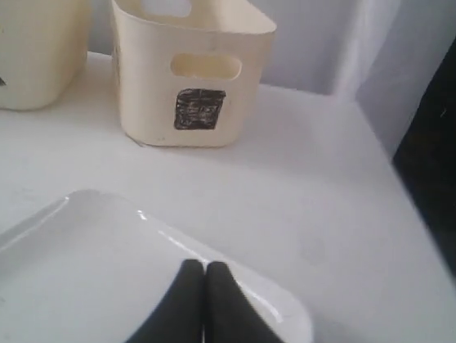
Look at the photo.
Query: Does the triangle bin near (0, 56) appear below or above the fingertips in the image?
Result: Above
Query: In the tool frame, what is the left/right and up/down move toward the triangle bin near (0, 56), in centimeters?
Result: 22.7cm to the left and 4.4cm up
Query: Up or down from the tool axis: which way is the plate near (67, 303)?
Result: Down
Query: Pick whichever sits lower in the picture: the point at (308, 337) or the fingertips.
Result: The point at (308, 337)
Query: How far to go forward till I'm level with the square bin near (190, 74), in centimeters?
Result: Roughly 39.8cm
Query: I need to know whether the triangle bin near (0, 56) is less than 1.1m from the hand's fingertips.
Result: Yes
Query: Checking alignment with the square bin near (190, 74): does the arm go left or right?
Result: Left
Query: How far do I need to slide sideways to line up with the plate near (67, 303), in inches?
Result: 4.0in to the left
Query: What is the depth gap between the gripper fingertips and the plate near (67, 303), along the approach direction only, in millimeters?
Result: Roughly 154mm
